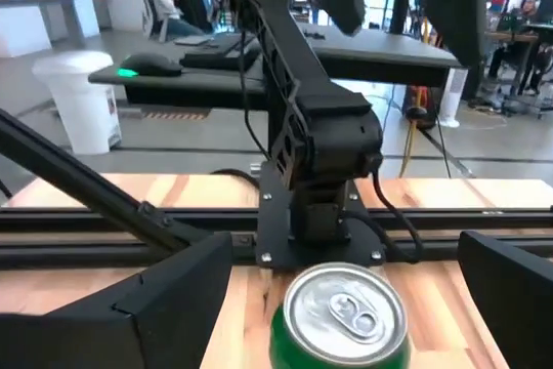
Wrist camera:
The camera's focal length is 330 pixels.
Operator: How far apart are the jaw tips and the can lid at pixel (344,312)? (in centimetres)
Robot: 5.0 centimetres
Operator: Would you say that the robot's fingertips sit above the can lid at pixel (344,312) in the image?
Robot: yes
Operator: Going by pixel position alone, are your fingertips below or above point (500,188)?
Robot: below
